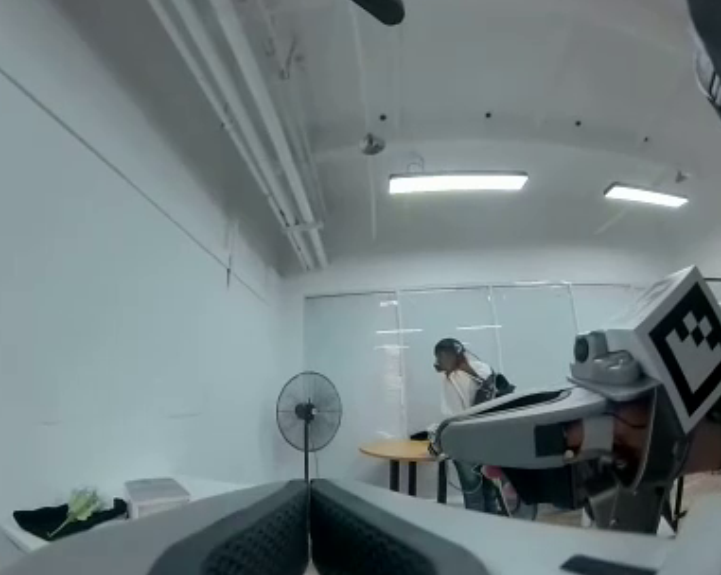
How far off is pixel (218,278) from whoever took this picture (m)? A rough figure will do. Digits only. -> 2.0
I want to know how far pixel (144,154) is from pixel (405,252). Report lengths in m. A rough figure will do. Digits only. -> 3.1
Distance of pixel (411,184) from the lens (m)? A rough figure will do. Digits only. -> 2.7
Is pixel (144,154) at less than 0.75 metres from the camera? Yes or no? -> no
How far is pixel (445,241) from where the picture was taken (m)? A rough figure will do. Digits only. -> 3.8
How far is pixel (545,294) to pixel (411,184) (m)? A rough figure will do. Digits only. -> 2.3
